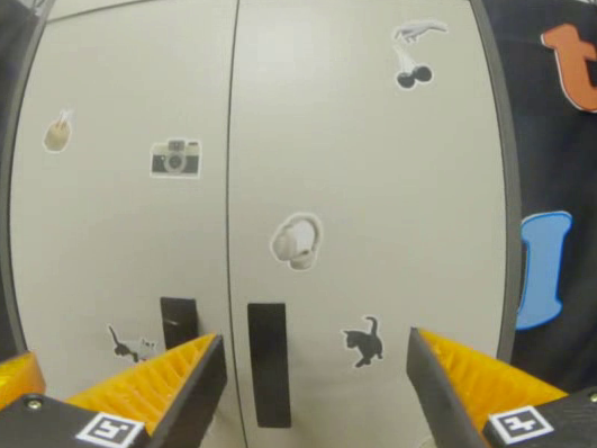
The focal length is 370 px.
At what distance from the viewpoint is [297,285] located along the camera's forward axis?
294 mm

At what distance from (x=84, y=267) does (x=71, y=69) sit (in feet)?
0.772

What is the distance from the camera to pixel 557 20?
627mm

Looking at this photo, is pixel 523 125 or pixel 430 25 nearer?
pixel 430 25

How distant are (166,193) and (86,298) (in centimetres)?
14.6

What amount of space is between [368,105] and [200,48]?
172 millimetres

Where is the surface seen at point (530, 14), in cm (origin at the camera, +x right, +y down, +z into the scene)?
(60.4, -60.1, 64.2)

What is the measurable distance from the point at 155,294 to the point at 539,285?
76.1 centimetres

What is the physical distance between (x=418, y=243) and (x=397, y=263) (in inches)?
1.04

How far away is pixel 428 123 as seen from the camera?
292 mm

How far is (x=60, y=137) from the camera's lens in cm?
29.8

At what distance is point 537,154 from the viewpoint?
65.7cm

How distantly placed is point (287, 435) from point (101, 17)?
536 mm

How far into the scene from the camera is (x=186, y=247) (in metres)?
0.296

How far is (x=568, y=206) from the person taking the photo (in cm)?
65.0

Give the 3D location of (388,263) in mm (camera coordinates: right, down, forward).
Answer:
(74, 39, 292)

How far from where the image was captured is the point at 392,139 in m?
0.293

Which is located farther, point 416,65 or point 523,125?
point 523,125

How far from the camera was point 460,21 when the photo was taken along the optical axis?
0.968 feet

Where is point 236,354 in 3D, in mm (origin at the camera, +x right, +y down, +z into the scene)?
(-54, 130, 297)

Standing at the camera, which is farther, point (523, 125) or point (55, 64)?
point (523, 125)
